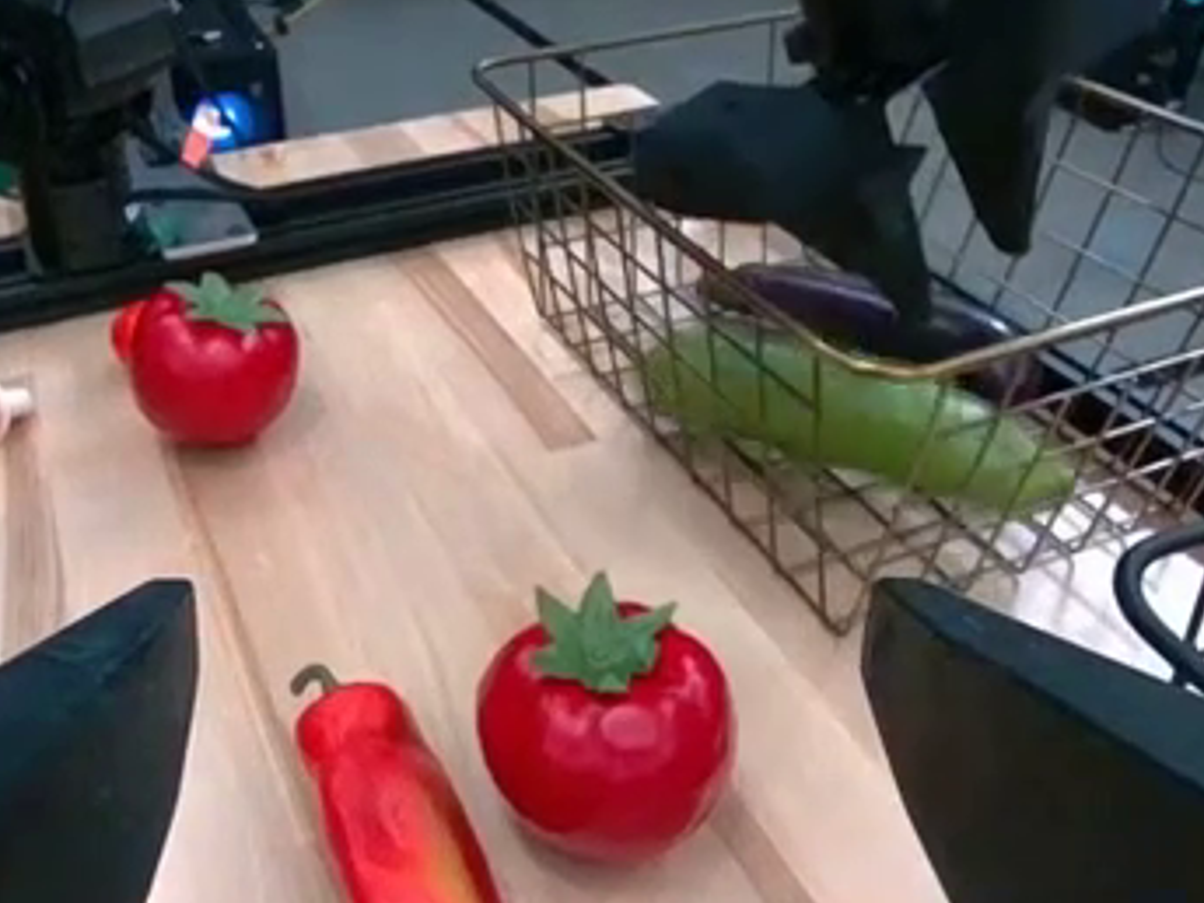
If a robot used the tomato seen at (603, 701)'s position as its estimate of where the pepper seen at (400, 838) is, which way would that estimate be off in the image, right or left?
right
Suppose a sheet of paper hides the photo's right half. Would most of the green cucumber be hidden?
yes
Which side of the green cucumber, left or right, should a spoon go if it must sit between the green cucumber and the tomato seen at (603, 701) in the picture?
left
